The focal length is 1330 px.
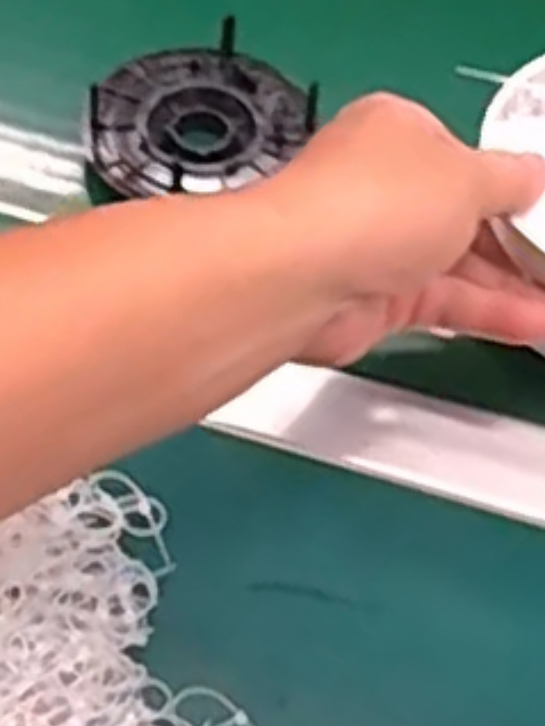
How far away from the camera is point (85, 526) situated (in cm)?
46.3

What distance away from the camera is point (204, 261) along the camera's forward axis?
0.378 m

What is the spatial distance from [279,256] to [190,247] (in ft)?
0.087

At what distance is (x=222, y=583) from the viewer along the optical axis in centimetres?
47.3

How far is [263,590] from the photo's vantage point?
0.478 metres

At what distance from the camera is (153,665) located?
44.3 cm

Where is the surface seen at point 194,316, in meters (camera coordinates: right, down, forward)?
(-0.022, -0.014, 0.379)

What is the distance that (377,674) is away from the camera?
46.8 centimetres

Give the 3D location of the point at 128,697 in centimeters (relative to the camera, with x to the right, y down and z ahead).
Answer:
(-4.6, 10.6, 43.1)

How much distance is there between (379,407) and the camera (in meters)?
0.552

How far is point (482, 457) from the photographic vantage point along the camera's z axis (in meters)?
0.539

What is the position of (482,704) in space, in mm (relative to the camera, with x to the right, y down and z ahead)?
(71, 116, 468)

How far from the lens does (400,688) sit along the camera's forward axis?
0.466 m
